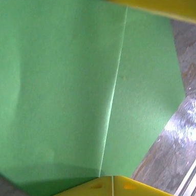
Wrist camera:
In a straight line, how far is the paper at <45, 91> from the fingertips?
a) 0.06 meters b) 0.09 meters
a
